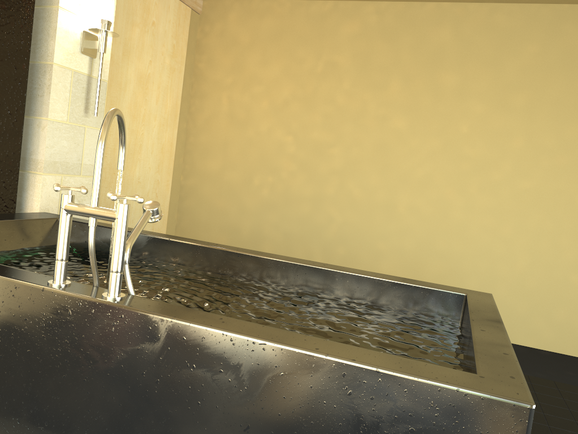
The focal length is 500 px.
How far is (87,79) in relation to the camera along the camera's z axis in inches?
120

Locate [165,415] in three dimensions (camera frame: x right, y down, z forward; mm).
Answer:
(-274, 456, 1110)

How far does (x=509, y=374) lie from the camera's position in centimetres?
101

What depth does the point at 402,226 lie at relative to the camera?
4.24m

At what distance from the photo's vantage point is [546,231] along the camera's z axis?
3.89 m

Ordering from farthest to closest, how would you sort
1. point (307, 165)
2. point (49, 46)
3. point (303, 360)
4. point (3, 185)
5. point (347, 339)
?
point (307, 165), point (49, 46), point (3, 185), point (347, 339), point (303, 360)

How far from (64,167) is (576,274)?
3720 mm

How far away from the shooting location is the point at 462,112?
4.07m

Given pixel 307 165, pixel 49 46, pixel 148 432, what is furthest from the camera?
pixel 307 165

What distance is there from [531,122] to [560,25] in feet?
2.47

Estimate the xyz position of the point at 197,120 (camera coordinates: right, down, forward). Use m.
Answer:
(-0.88, -0.86, 4.82)

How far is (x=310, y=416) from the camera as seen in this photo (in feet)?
3.30

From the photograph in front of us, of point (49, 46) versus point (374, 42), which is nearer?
point (49, 46)

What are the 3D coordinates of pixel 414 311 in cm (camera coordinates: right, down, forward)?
(47, 38, 189)

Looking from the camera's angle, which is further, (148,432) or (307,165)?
(307,165)

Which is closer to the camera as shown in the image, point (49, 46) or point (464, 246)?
point (49, 46)

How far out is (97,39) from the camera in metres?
3.06

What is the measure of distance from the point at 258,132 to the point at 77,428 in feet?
12.0

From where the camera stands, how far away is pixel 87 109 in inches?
122

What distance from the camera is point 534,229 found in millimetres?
3922

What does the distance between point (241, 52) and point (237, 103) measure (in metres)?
0.47

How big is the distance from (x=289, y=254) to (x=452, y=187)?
60.1 inches

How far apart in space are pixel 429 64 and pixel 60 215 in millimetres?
3594
